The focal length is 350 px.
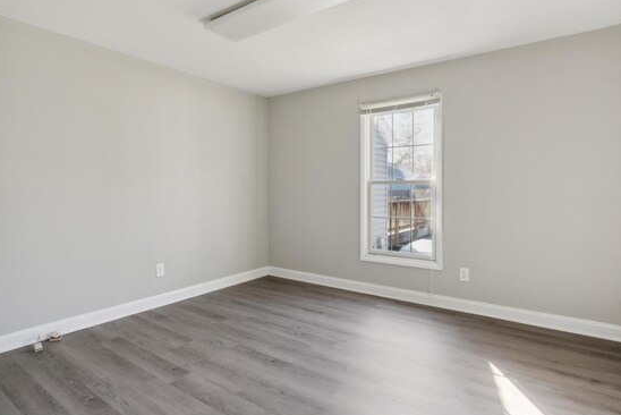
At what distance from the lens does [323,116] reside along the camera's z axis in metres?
4.46

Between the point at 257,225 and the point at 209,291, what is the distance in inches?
44.9

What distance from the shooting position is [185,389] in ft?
7.23

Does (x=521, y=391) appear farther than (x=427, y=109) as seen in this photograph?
No

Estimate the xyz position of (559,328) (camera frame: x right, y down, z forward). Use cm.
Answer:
(213, 103, 298)

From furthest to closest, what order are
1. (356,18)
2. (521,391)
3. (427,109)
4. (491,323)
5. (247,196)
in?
1. (247,196)
2. (427,109)
3. (491,323)
4. (356,18)
5. (521,391)

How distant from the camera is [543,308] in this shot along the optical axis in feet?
10.0

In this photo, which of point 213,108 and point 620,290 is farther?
point 213,108

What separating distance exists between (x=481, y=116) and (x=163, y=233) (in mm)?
3451

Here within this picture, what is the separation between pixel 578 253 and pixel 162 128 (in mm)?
4104

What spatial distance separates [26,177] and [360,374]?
297cm

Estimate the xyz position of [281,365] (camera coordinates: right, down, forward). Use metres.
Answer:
(-0.20, 1.10, 2.48)

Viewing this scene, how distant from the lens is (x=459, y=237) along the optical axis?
3.49 metres

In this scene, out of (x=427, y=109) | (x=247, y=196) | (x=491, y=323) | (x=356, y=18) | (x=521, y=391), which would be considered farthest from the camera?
(x=247, y=196)

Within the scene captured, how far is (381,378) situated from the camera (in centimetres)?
230

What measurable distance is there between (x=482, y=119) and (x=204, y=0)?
260cm

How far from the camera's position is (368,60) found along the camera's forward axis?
11.6 ft

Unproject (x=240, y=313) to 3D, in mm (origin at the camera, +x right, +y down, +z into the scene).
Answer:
(-689, 1051, 3531)

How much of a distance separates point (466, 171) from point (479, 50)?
113 centimetres

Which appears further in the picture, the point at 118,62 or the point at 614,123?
the point at 118,62

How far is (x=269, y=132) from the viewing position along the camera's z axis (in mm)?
5041

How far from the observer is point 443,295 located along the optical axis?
3604 millimetres

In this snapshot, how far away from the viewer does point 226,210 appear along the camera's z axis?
178 inches
